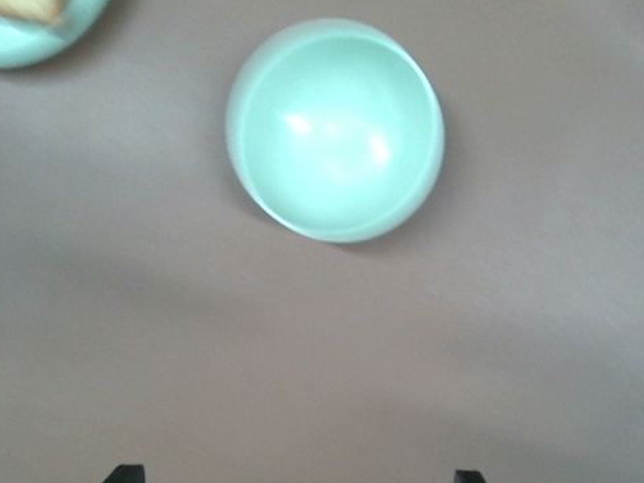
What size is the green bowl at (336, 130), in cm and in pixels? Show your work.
True size ≈ 13.8 cm
Edges: (266, 212), (405, 49)
Size in pixels = √((405 - 266)² + (212 - 49)²) = 214 px
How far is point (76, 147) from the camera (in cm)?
40.0
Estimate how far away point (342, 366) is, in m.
0.415
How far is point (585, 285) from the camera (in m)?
0.400
